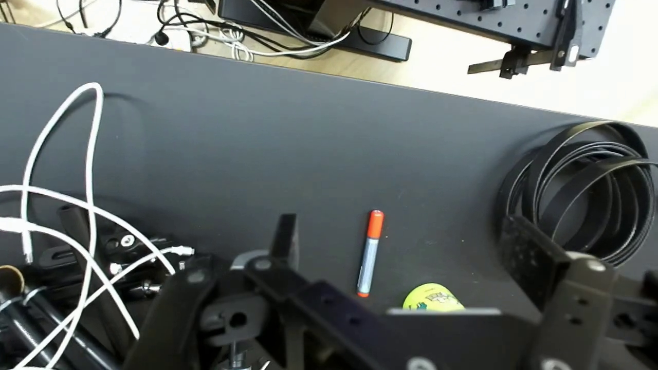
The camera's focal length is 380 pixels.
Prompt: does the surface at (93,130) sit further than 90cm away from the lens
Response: nope

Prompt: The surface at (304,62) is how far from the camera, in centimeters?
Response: roughly 125.9cm

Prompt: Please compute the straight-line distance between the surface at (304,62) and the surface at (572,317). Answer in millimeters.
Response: roughly 1263mm

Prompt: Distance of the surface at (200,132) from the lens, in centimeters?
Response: roughly 48.2cm

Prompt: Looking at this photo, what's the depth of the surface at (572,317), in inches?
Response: roughly 3.4in

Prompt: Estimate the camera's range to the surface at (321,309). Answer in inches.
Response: roughly 3.5in

